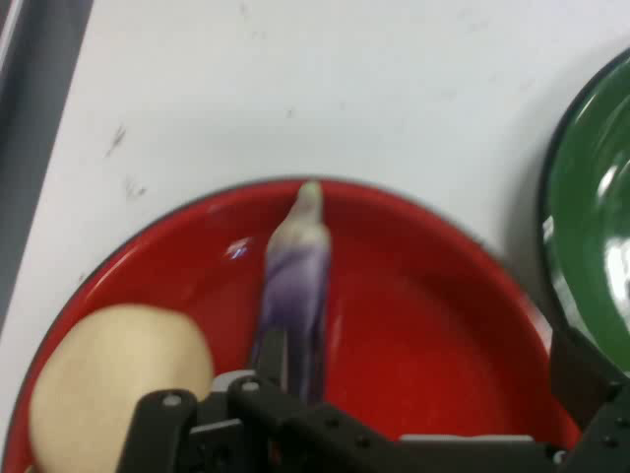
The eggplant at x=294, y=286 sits 10.2 in from the camera.
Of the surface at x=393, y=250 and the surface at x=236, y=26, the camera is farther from the surface at x=236, y=26.
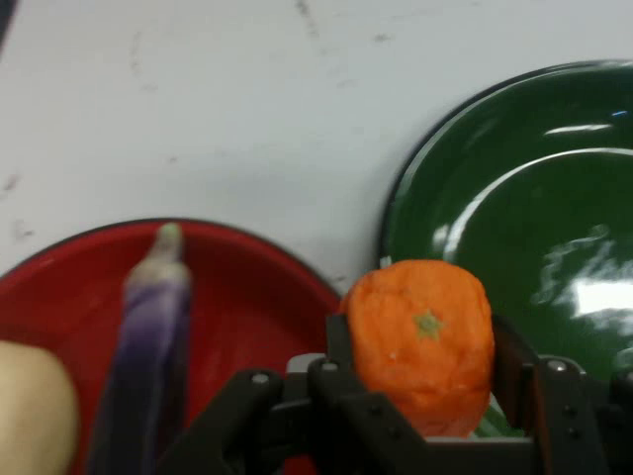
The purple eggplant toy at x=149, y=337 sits 10.5 in from the camera.
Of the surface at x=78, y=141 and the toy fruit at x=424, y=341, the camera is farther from the surface at x=78, y=141.
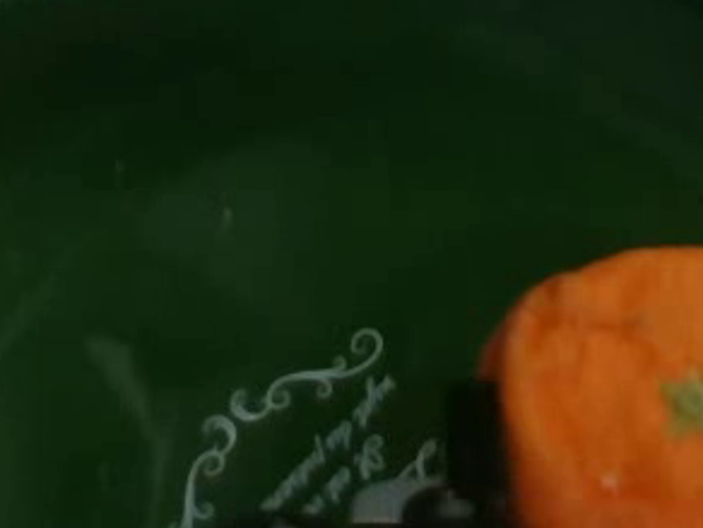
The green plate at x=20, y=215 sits 9.6 in from the camera.
